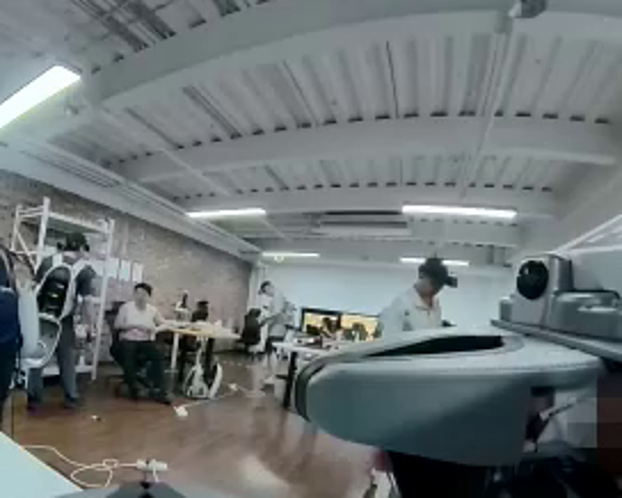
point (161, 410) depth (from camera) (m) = 2.79
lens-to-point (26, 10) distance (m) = 1.61
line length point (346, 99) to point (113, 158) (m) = 2.91
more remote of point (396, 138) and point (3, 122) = point (396, 138)
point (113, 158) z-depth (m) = 4.01
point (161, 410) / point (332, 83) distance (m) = 3.26
